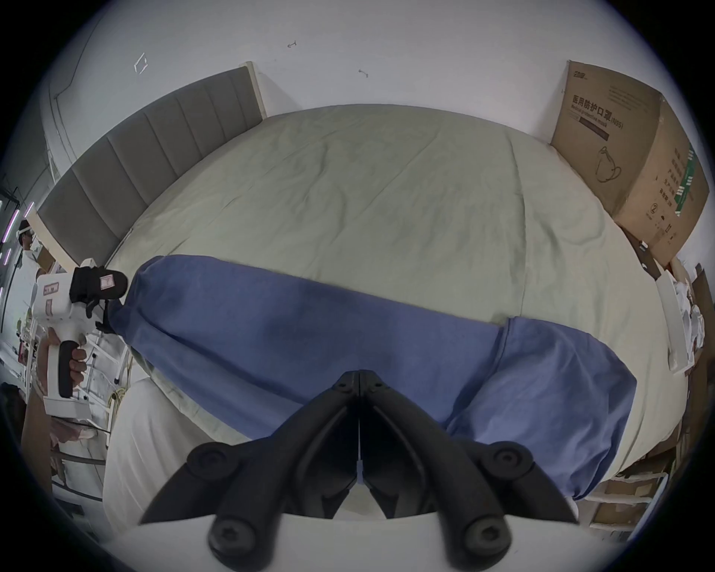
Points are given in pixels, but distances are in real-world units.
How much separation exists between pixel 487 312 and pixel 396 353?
0.101 metres

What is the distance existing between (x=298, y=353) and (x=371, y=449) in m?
0.117

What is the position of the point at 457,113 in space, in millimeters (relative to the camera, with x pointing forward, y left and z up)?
(641, -432, 747)

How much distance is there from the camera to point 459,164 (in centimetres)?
34.0

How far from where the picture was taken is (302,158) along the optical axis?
15.52 inches

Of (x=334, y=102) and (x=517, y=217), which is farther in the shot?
(x=334, y=102)

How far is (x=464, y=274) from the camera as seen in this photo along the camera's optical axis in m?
0.206

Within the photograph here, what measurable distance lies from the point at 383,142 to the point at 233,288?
43.8 centimetres

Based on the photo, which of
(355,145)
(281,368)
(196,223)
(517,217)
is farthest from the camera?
(355,145)

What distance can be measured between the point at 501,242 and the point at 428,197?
4.79 inches

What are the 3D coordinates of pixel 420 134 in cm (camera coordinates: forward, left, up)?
(44.3, -16.6, 39.4)

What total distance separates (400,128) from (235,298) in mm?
585

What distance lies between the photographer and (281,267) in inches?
9.11

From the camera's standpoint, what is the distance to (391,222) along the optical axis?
0.255 meters

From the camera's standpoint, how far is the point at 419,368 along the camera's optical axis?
15.9cm

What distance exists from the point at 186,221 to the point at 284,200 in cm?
23.3

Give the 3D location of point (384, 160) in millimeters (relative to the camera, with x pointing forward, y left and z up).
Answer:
(355, -52, 239)

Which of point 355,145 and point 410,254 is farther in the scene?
point 355,145

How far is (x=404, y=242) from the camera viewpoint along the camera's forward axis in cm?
23.6

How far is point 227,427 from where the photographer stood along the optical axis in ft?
0.469

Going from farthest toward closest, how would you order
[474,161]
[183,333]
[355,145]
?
1. [355,145]
2. [474,161]
3. [183,333]

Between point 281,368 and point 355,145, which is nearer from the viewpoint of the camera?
point 281,368

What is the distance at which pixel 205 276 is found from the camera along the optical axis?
232 mm
